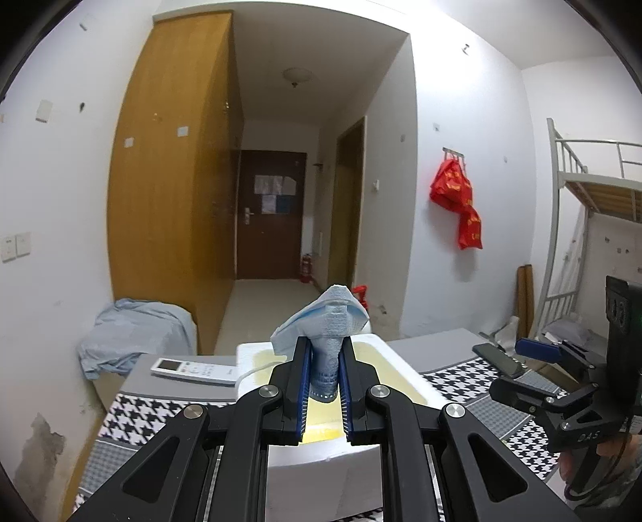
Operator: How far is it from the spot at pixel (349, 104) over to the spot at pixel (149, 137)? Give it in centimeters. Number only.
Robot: 211.9
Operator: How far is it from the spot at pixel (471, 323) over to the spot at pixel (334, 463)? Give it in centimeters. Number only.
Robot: 198.4
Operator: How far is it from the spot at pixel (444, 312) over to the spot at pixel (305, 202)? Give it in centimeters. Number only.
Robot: 277.3
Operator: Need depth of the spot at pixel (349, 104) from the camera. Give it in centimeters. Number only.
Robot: 221.5
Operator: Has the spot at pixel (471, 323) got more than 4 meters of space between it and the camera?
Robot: Nope.
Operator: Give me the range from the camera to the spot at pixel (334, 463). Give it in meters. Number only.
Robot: 0.133
